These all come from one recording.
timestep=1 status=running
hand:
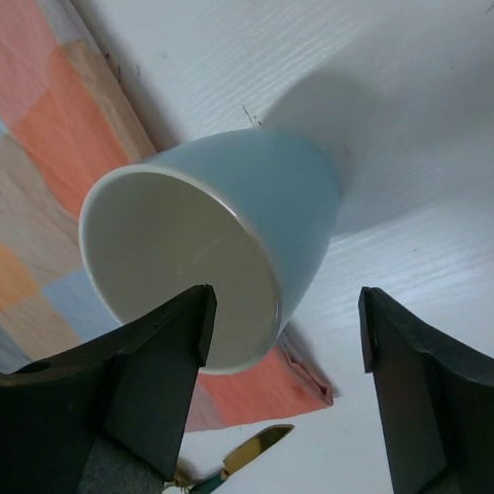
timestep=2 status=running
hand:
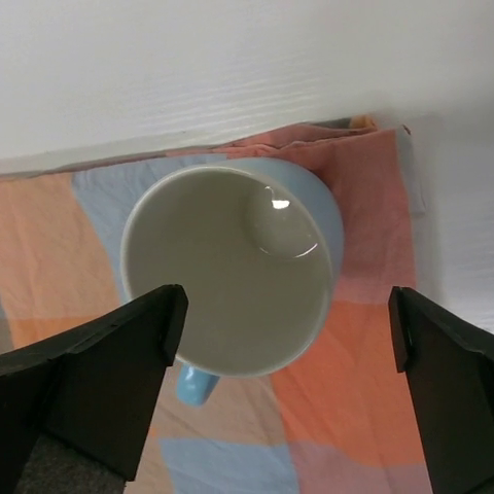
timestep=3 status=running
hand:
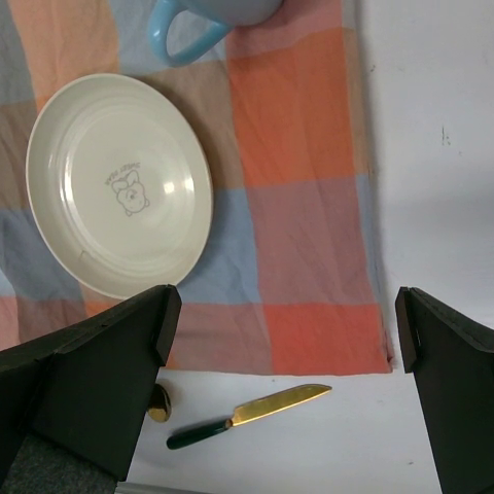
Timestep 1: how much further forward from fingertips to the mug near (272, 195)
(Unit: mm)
17 mm.
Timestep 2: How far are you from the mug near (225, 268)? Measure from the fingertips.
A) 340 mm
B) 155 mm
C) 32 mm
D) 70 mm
D
